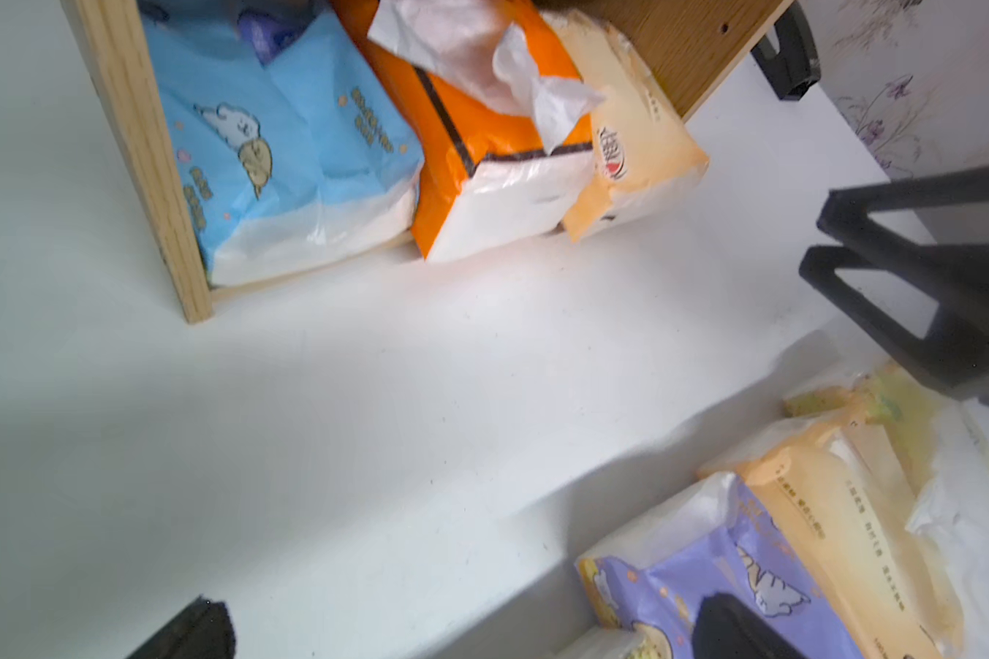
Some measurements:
- In the hand cam, gripper up or down to aim squarely at the soft light-blue plastic-wrapped tissue pack @ (290, 136)?
(A) up
(B) down
- (A) up
- Which way, and how far, should the hand shift sideways to be centered on the soft light-blue plastic-wrapped tissue pack @ (290, 136)?
(A) left by 7 centimeters
(B) right by 7 centimeters
- (A) left by 7 centimeters
- Give the along-axis distance from the fingertip plane to the soft light-blue plastic-wrapped tissue pack @ (290, 136).
(A) 58 centimeters
(B) 37 centimeters
(C) 24 centimeters
(D) 16 centimeters
- (D) 16 centimeters
